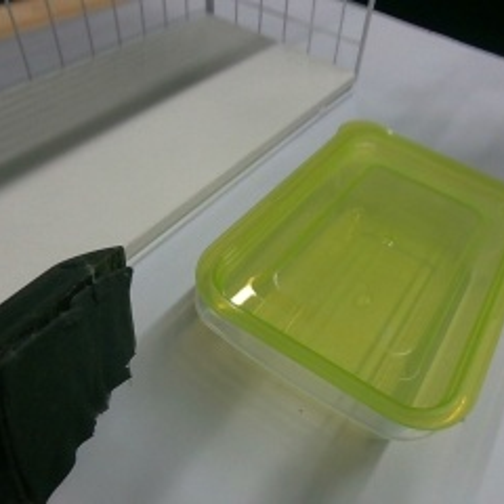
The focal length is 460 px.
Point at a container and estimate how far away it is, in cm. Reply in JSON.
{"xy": [358, 278], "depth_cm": 24.3}
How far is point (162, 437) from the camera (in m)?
0.18
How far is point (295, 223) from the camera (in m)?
0.26
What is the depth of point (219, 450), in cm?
17.6
